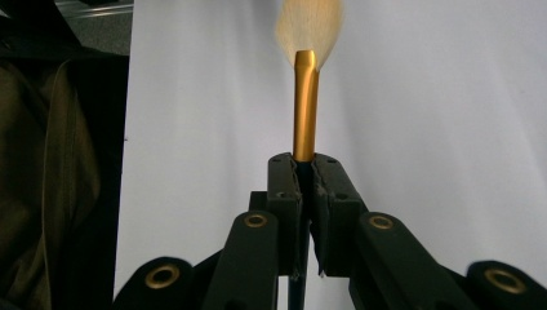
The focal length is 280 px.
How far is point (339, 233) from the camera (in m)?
0.074
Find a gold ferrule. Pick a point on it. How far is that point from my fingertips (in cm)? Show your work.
Where the fingertips would meet: pixel (295, 171), depth ≈ 11.2 cm
Gold ferrule: pixel (306, 110), depth ≈ 9.2 cm
Ahead = object depth − fingertip depth = 9.2 − 11.2 = -2.0 cm
Right of the fingertips ≈ 0.2 cm
Down from the fingertips ≈ -2.1 cm
Total distance = √(ahead² + right² + down²) = √((-2.0)² + 0.2² + (-2.1)²) = 2.9 cm
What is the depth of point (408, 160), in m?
0.195
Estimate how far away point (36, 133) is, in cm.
29.8
